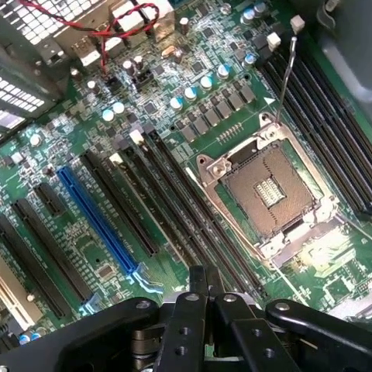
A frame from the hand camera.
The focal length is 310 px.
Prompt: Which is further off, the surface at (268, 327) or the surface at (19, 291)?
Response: surface at (19, 291)

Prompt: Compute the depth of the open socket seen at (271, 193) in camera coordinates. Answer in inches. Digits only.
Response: 8.9

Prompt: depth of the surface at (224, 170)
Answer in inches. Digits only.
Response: 8.7

